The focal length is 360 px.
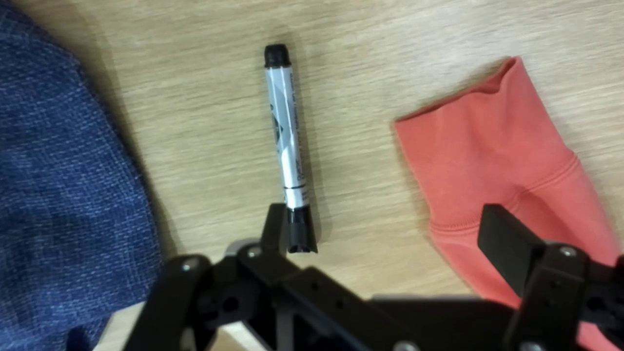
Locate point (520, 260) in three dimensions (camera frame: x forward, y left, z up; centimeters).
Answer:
(12.9, -7.4, -3.0)

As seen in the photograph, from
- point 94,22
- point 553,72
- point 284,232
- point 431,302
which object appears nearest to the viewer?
point 431,302

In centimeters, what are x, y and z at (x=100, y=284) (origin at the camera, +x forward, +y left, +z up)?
(22.8, 13.7, -6.9)

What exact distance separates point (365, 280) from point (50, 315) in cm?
20.9

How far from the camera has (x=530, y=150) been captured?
0.222 m

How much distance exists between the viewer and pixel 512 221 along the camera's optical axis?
0.451 ft

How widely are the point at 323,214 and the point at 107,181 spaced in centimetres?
14.0

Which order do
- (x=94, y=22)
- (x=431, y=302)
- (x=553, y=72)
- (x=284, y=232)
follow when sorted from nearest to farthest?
(x=431, y=302), (x=284, y=232), (x=94, y=22), (x=553, y=72)

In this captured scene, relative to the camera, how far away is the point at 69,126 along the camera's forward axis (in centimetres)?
21.3

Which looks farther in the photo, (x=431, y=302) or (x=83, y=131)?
(x=83, y=131)

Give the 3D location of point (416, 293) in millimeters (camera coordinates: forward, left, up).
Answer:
(271, -77, -89)

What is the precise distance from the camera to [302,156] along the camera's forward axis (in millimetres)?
234

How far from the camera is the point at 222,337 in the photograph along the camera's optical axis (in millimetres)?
272

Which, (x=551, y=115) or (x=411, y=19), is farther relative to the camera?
(x=551, y=115)

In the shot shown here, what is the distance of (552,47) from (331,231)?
183mm

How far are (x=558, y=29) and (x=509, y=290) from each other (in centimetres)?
17.2

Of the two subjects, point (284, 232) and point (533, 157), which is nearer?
point (284, 232)

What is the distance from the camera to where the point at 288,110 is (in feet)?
0.693

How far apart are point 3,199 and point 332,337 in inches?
9.65

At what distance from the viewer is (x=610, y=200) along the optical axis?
259mm

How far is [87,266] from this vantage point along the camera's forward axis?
0.229 metres

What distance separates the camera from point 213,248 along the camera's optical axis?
0.251m

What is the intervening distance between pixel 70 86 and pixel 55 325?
152mm
